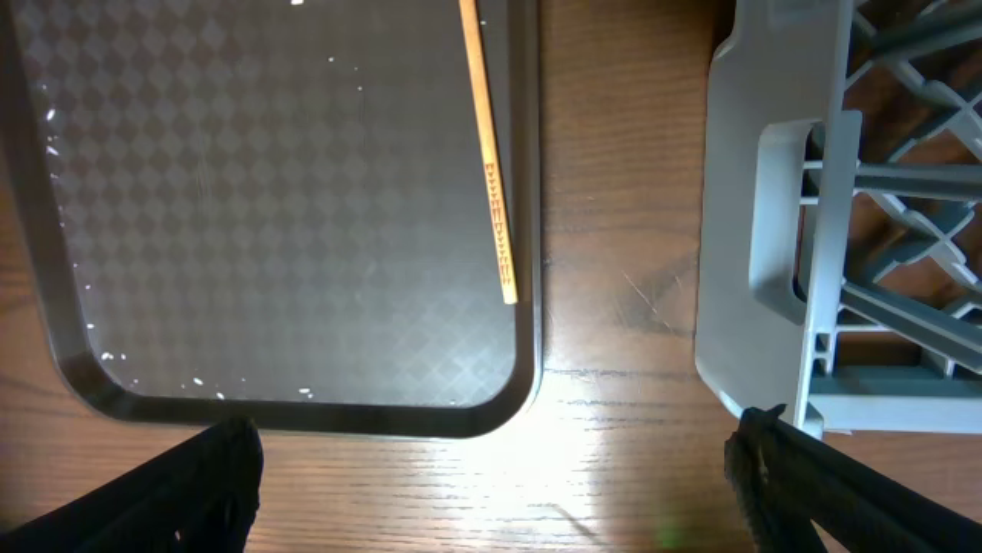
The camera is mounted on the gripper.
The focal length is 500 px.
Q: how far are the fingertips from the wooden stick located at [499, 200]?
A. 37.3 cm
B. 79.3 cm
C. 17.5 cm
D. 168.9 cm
C
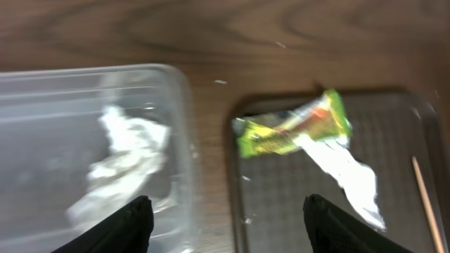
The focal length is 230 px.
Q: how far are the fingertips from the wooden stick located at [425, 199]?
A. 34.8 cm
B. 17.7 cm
A
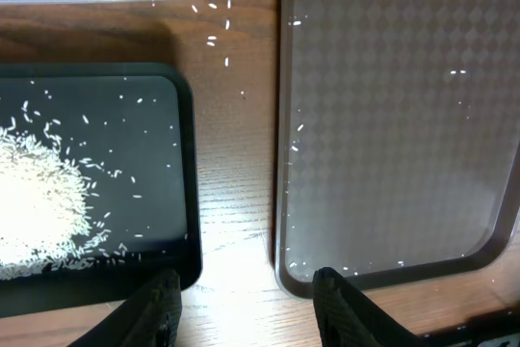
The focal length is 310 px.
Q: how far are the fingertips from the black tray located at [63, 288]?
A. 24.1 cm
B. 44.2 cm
A
